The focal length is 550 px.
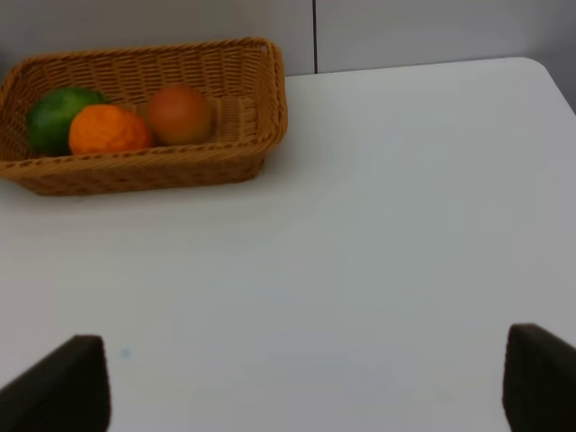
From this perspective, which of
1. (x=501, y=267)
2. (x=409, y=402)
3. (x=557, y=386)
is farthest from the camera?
(x=501, y=267)

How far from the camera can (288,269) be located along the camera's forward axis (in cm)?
46.7

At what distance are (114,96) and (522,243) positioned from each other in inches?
17.56

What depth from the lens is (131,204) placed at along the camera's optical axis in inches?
20.88

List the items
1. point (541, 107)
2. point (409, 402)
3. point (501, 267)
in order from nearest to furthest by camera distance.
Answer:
point (409, 402) → point (501, 267) → point (541, 107)

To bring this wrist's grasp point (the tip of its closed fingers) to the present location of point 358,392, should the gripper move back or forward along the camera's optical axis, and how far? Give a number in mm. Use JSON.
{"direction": "forward", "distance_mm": 270}

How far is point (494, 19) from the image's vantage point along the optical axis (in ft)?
2.02

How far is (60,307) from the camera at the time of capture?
0.46 metres

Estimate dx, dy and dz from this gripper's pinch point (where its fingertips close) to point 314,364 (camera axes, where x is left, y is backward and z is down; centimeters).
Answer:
(-1.5, -28.6, 7.9)

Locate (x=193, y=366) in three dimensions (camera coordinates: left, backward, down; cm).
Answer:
(7.3, -41.2, 11.2)

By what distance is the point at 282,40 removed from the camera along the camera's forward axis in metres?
0.62

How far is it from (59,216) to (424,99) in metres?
0.40

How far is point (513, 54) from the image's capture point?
2.150ft

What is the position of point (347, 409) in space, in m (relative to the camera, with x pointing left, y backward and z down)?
(-0.040, -0.383, 0.134)

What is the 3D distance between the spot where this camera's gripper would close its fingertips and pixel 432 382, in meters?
0.30

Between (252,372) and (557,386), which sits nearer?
(557,386)

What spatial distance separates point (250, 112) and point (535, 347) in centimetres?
52.1

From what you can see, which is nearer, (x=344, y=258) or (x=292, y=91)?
(x=344, y=258)

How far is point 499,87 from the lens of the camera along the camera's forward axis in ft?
2.02

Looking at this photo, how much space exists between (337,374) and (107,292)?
205 millimetres

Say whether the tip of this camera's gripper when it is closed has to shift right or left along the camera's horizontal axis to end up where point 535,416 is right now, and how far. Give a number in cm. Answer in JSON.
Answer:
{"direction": "right", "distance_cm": 4.5}

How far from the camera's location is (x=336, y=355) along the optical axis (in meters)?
0.41

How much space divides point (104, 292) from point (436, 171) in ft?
1.06

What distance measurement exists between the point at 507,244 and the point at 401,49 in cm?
28.1

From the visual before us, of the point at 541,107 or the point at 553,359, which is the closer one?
the point at 553,359

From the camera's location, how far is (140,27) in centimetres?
59.6

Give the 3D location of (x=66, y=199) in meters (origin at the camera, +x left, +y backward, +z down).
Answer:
(0.219, -0.540, -0.017)
